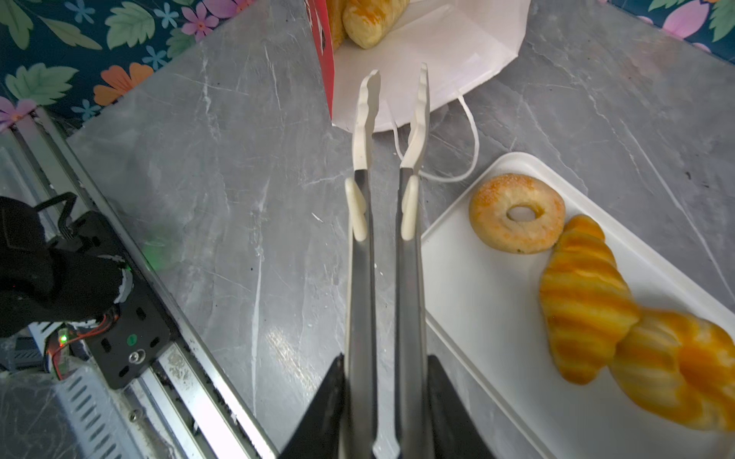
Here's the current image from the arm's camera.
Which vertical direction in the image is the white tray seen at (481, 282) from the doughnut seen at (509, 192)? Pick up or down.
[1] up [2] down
2
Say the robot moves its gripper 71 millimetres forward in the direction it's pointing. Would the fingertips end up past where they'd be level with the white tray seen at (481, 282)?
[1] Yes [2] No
2
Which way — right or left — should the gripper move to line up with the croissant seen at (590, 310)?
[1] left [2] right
2
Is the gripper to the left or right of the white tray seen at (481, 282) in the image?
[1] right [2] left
2
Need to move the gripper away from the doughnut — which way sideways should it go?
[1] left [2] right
1
